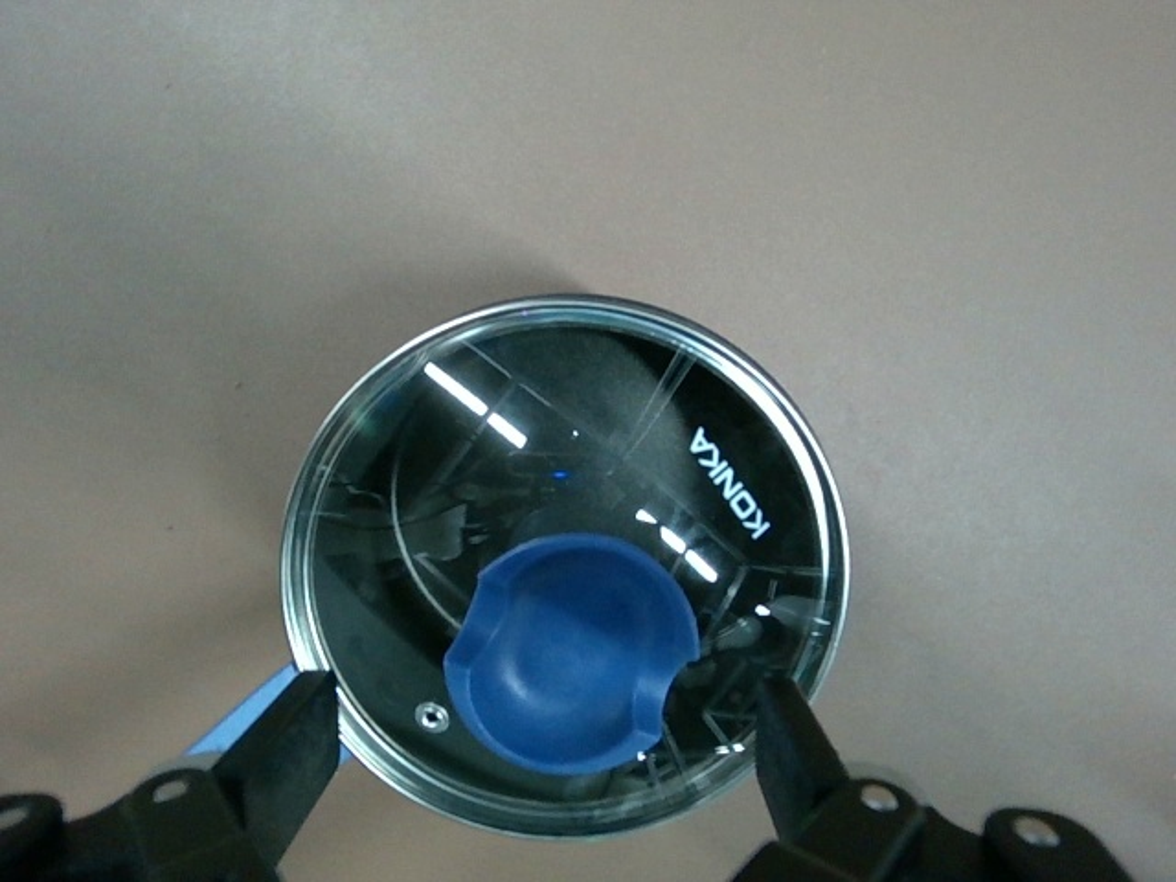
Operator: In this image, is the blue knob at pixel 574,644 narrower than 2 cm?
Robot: No.
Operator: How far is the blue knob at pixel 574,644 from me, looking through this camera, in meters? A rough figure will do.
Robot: ~0.17 m.
